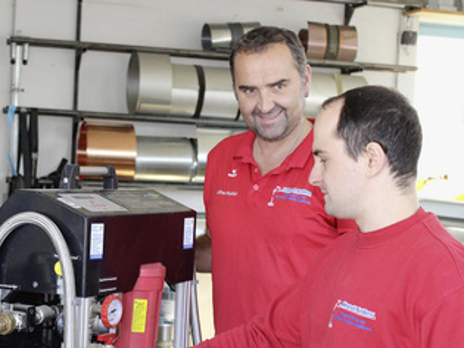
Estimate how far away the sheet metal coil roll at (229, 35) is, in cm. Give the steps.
Endpoints: (202, 27), (260, 25)
True size ~ 35.2 cm
Size in pixels = sqrt((260 - 202)**2 + (27 - 25)**2) = 58 px
Focal length ~ 780 px
Distance from the camera = focal length * true size / size in pixels = 780 * 35.2 / 58 = 473.4 cm
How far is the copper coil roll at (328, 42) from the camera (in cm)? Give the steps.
Endpoints: (298, 36), (358, 40)
True size ~ 37.0 cm
Size in pixels = sqrt((358 - 298)**2 + (40 - 36)**2) = 60 px
Distance from the camera = focal length * true size / size in pixels = 780 * 37.0 / 60 = 481.0 cm
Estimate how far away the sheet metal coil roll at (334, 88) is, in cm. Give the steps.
Endpoints: (304, 113), (363, 76)
True size ~ 41.8 cm
Size in pixels = sqrt((363 - 304)**2 + (113 - 76)**2) = 70 px
Distance from the camera = focal length * true size / size in pixels = 780 * 41.8 / 70 = 465.8 cm
